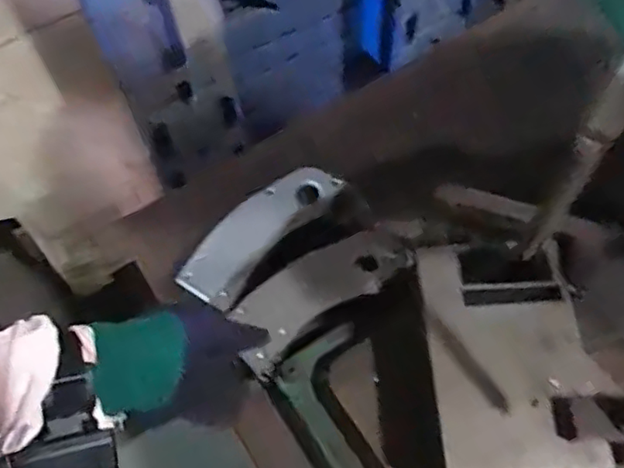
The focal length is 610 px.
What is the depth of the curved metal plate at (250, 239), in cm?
60.1
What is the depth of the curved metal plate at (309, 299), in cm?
57.3
